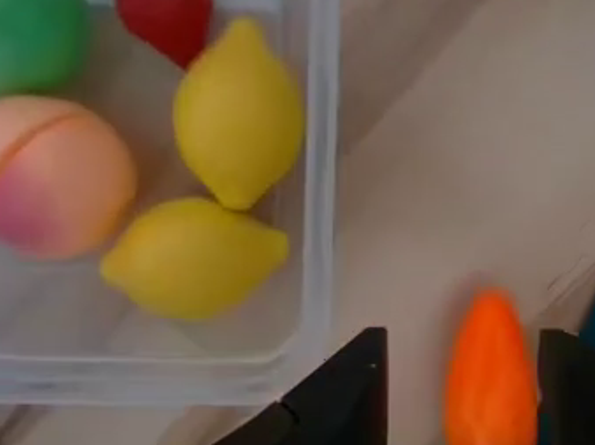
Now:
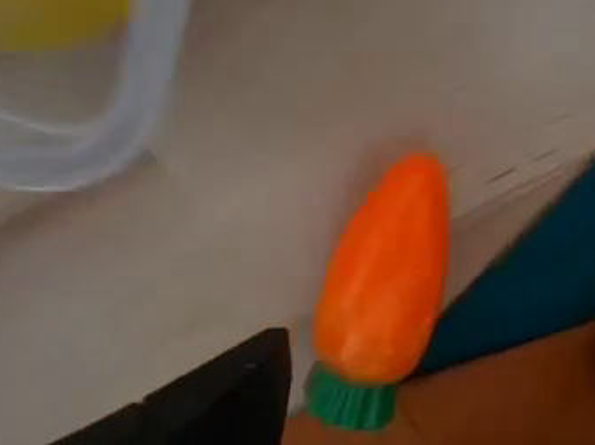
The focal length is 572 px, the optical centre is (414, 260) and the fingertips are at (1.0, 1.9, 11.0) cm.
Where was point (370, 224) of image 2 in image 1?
[469, 352]
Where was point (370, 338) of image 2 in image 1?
[493, 439]
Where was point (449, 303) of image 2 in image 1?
[542, 395]
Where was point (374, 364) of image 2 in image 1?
out of view
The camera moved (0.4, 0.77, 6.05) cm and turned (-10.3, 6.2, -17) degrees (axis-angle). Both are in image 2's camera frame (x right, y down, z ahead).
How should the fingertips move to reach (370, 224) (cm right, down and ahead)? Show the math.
Same point in image 1: (469, 352)
Lens distortion: small
With the camera's turn undone = (469, 352) rotated by (10.3, -6.2, 17) degrees = (394, 252)
Disparity in y = 252 - 224 = 28 px
Pixels from centre = 252 - 260 = -8 px
Depth = (focal length × move down - pixels from centre × move ahead) / disparity = (572 × 0.77 - (-8) × 6.05) / 28 = (440.44 - (-48.4)) / 28 = 488.84 / 28 = 17.5 cm
Right of the camera = (x - centre x) × depth / focal length = (370 - 414) × 17.5 / 572 = -1.3 cm
Down from the camera = (y - centre y) × depth / focal length = (224 - 260) × 17.5 / 572 = -1.1 cm
From the fingertips = (right, down, depth) - fingertips = (-1.3, -1.1, 17.5) - (1.0, 1.9, 11.0) = (-2.3, -3.0, 6.5) cm
Between the fingers? no
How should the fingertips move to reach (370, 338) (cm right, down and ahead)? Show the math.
Same point in image 1: (493, 439)
Lens distortion: small
With the camera's turn undone = (493, 439) rotated by (10.3, -6.2, 17) degrees = (391, 337)
Disparity in x = 391 - 370 = 21 px
Pixels from centre = 391 - 414 = -23 px
Depth = (focal length × move right - pixels from centre × move ahead) / disparity = (572 × 0.4 - (-23) × 6.05) / 21 = (228.8 - (-139.15)) / 21 = 367.95 / 21 = 17.5 cm
Right of the camera = (x - centre x) × depth / focal length = (370 - 414) × 17.5 / 572 = -1.3 cm
Down from the camera = (y - centre y) × depth / focal length = (338 - 260) × 17.5 / 572 = 2.4 cm
From the fingertips = (right, down, depth) - fingertips = (-1.3, 2.4, 17.5) - (1.0, 1.9, 11.0) = (-2.3, 0.5, 6.5) cm
Between the fingers? no
